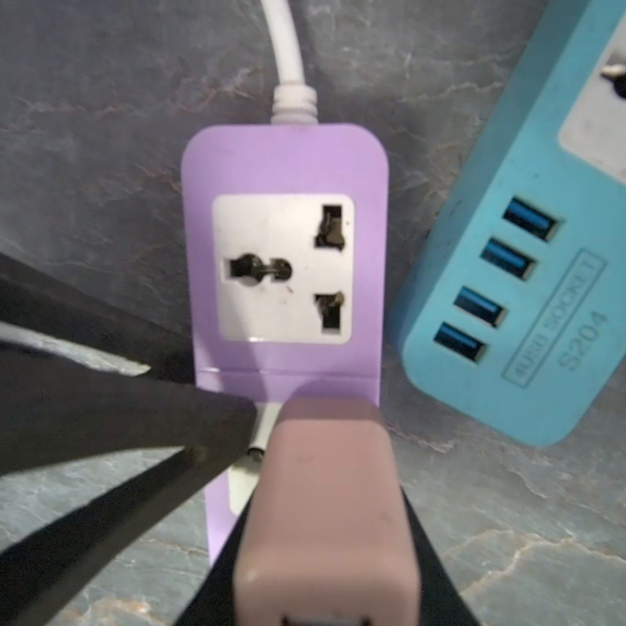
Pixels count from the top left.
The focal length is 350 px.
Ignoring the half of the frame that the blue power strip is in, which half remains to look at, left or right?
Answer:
left
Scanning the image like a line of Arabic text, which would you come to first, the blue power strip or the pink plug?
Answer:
the blue power strip
